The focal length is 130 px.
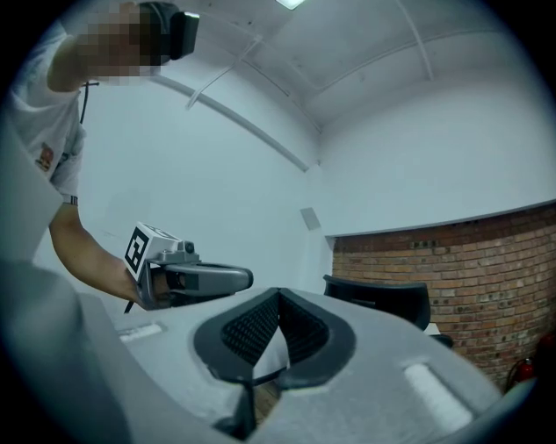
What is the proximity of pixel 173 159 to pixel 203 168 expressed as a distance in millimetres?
206

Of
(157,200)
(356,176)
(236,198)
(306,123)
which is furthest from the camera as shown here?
(306,123)

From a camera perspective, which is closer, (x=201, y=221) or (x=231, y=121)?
(x=201, y=221)

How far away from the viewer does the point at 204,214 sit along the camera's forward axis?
77.3 centimetres

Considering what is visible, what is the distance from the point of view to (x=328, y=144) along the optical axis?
63.84 inches

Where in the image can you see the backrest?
(380, 299)

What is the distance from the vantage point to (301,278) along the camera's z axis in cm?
124.5

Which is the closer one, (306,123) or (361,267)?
(361,267)

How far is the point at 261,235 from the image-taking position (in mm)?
1024

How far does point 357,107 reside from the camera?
136.9cm

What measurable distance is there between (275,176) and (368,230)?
3.131 ft

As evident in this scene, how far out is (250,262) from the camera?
93.3 centimetres

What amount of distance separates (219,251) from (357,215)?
1168 mm

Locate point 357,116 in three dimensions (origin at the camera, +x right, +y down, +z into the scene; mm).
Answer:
(1078, -1433, 1342)

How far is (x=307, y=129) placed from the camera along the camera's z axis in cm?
163.8

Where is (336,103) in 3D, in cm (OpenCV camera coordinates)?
(84.2, -171.4, 142.7)

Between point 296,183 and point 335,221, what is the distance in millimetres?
562

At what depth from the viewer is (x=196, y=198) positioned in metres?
0.750
